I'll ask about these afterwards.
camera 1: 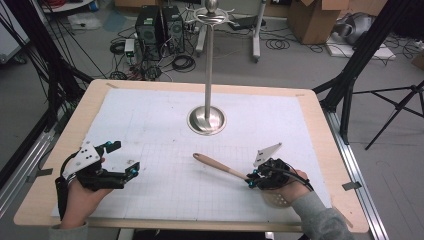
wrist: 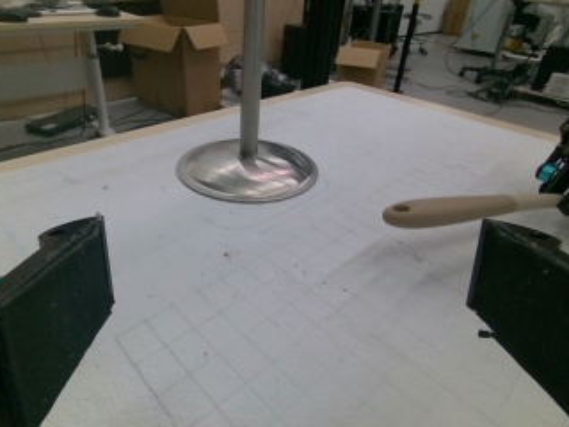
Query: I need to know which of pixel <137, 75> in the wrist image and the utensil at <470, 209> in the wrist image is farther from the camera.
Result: Pixel <137, 75> in the wrist image
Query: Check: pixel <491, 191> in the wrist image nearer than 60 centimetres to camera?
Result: Yes
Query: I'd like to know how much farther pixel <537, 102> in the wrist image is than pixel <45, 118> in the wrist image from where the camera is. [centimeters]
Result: 101.0 centimetres
